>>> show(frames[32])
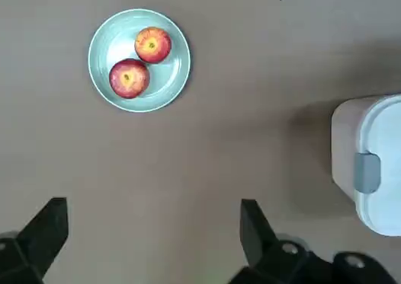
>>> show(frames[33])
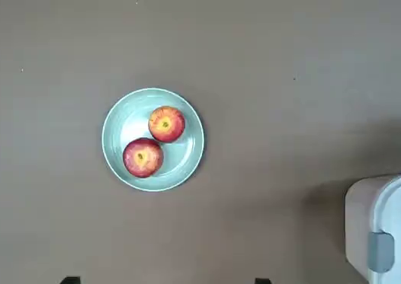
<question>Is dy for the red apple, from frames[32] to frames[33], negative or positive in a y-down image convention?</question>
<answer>positive</answer>
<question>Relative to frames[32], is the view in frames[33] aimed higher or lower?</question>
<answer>higher</answer>
